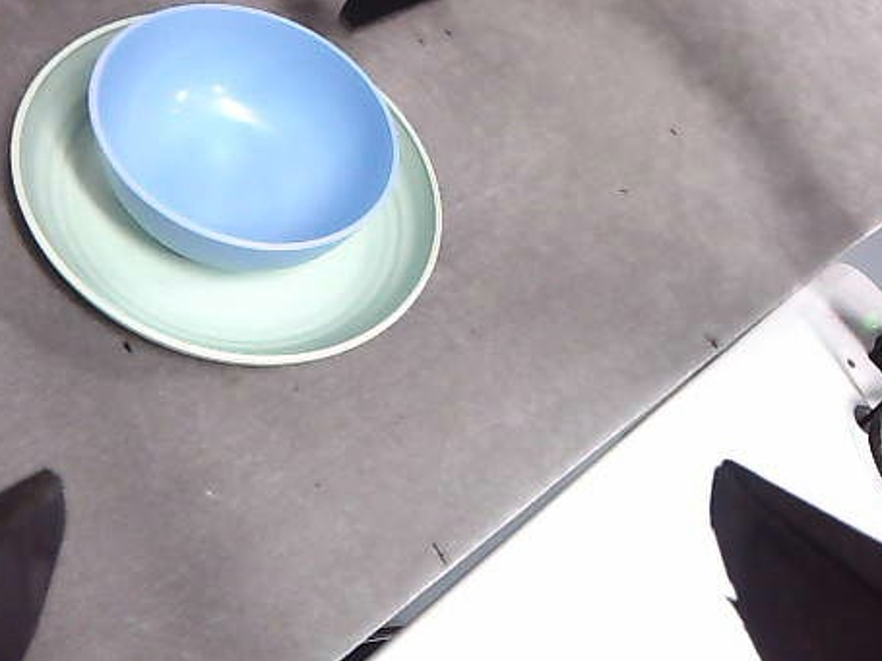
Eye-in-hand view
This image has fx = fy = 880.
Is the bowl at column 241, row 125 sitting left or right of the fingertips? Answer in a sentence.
Horizontally, the bowl at column 241, row 125 is offset from the gripper to the left.
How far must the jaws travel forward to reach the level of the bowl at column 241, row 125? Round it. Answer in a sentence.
Along the tool axis, the bowl at column 241, row 125 sits beyond the tool tip by 0.34 m.
